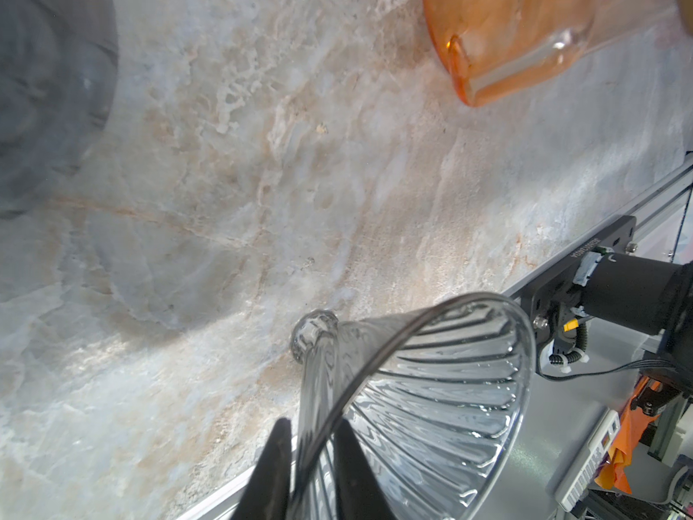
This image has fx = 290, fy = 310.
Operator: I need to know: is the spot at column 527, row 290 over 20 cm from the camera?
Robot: Yes.
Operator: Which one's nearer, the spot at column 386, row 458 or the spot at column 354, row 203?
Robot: The spot at column 386, row 458.
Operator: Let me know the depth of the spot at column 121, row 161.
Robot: 9.7 cm.
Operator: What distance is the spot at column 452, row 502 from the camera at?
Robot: 12.5 cm.
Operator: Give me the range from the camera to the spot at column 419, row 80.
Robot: 16.2 cm.
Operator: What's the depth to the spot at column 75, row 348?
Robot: 10.0 cm.
